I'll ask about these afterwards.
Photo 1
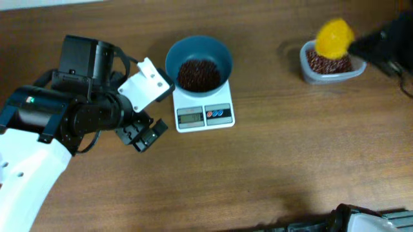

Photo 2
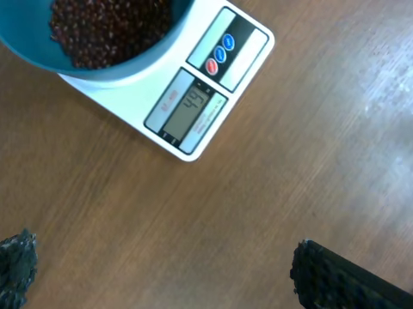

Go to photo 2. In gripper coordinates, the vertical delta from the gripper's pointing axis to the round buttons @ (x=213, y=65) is 3.1cm up.
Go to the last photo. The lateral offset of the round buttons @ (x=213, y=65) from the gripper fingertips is 4.3cm right.
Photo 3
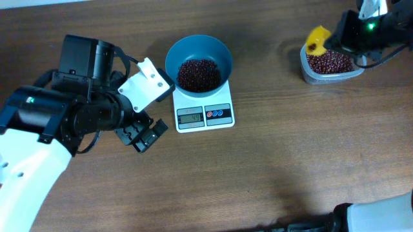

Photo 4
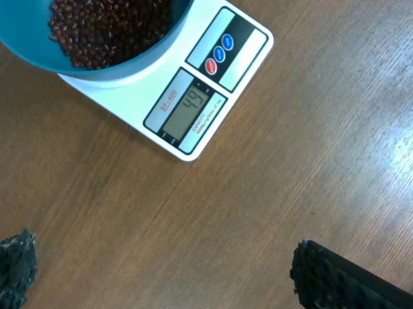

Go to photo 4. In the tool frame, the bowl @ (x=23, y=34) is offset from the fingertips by 12.0cm left, 6.1cm up and 17.8cm forward.
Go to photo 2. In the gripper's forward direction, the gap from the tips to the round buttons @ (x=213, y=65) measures 21.0cm.
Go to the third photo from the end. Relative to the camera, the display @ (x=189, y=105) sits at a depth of 27.0cm.
